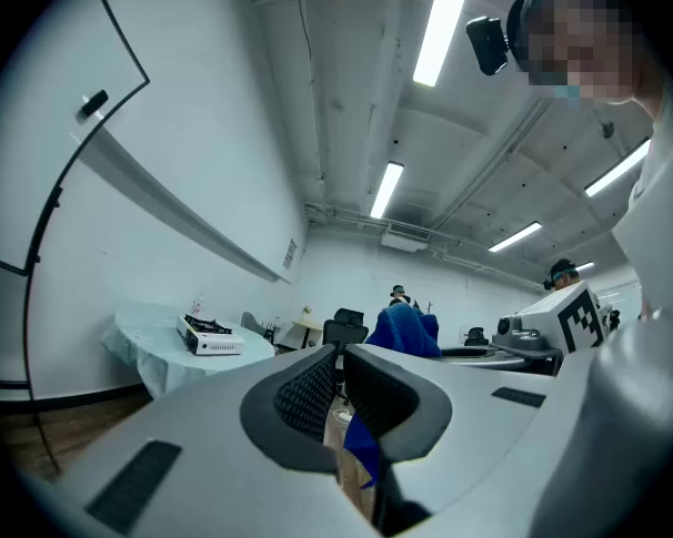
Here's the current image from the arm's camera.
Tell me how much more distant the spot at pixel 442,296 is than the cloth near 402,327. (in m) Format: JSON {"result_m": 3.47}
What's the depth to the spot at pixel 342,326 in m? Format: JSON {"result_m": 1.72}
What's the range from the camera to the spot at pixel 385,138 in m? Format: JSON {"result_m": 1.80}
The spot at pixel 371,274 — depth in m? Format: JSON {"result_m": 3.77}
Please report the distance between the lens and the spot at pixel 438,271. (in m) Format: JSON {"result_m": 3.76}
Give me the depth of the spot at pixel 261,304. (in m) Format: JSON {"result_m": 2.74}
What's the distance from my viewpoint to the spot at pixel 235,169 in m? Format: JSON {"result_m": 1.21}
